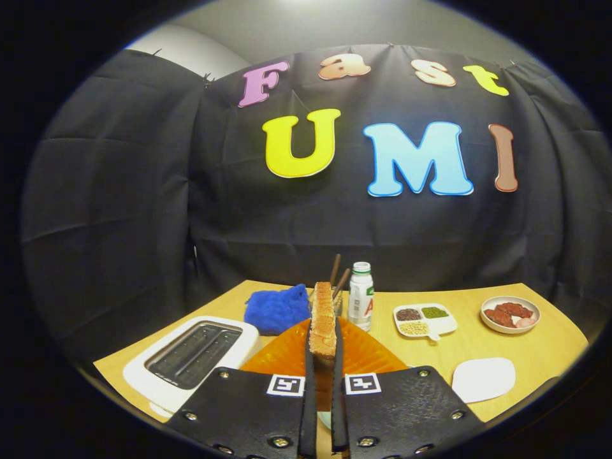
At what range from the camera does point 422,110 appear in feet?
1.789

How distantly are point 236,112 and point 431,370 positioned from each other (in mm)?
1137

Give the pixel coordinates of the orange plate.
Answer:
(368, 353)

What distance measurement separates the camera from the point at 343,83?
2.125 ft

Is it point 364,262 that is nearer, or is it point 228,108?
point 364,262

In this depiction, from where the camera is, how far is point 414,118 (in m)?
0.565

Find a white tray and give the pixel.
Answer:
(482,378)

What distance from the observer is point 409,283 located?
0.650 meters

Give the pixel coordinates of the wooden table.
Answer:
(551, 347)

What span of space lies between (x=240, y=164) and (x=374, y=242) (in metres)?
0.655

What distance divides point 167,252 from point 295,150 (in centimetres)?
79.6

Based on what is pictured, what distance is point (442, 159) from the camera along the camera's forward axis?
54.3 cm

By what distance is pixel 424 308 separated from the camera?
48.9 centimetres

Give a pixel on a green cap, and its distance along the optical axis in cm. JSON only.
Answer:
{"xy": [362, 269], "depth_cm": 42.7}

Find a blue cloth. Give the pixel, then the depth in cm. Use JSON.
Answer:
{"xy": [278, 310], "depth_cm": 48.0}

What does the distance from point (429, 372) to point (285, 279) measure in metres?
0.799

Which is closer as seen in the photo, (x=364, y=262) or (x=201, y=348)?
(x=201, y=348)

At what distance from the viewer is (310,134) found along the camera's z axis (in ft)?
2.353

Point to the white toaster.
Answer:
(189, 357)

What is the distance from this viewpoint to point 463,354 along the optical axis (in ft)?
0.884

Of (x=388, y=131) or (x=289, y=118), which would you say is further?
(x=289, y=118)

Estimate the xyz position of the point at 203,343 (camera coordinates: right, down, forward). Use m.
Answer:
(-0.139, 0.167, 0.209)

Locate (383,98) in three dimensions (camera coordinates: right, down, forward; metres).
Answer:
(0.272, -0.573, 0.597)
